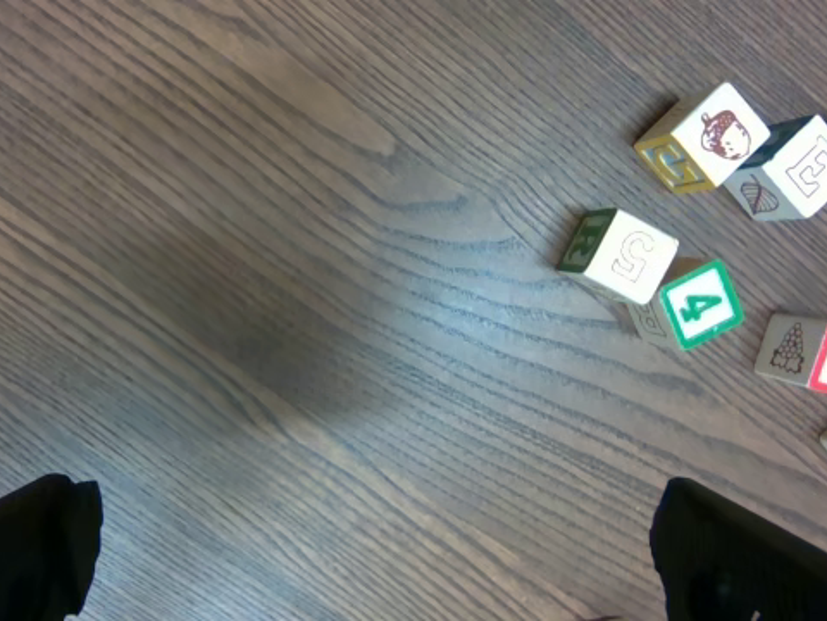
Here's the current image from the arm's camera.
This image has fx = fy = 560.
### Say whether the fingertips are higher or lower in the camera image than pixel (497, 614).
higher

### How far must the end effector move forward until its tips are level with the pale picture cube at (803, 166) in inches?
6.2

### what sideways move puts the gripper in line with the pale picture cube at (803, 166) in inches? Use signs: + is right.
+7.2

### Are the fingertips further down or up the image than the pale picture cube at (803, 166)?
down

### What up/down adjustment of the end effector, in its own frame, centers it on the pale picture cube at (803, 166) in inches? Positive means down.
-1.0

